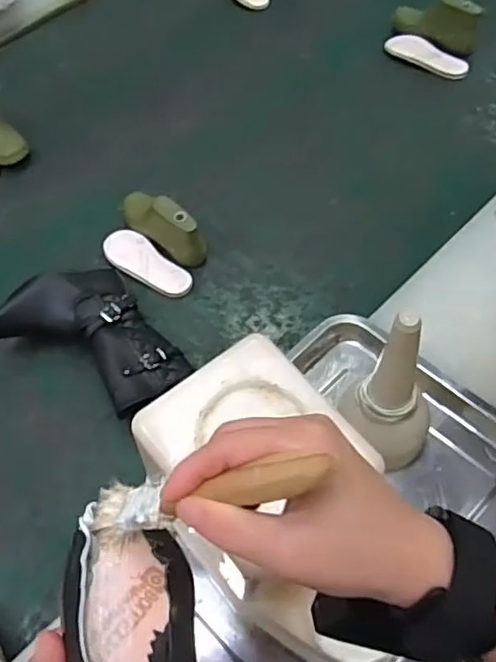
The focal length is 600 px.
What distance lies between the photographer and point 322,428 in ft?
0.831

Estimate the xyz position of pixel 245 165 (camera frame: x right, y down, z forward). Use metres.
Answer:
(-0.005, -0.250, 0.933)

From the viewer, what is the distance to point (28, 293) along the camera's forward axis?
2.291ft

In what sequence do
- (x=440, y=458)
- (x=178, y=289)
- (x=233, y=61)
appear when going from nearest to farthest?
(x=440, y=458) → (x=178, y=289) → (x=233, y=61)

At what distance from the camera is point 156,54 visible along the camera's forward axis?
1.069 m

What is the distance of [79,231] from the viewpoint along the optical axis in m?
0.849

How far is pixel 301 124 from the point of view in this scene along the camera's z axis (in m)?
0.963

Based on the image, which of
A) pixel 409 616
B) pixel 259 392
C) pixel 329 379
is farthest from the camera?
pixel 329 379

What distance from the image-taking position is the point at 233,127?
0.965m

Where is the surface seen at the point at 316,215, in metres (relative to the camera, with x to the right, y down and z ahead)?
(0.096, -0.162, 0.867)

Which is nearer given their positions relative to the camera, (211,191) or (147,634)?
(147,634)

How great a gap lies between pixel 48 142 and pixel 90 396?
0.465 m

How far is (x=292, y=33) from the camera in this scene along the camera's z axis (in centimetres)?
107.8

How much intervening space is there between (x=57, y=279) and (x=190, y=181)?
0.297m

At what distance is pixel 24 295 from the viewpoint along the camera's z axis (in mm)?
699

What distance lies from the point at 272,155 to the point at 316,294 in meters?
0.283

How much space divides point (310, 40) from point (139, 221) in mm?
487

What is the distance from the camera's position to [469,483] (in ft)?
1.870

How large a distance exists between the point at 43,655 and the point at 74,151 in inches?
32.02

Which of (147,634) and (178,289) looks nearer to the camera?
(147,634)

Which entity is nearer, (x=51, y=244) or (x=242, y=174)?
(x=51, y=244)

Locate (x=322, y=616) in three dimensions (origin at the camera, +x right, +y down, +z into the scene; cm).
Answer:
(3.7, 14.2, 29.4)

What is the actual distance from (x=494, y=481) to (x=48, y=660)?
0.444 meters
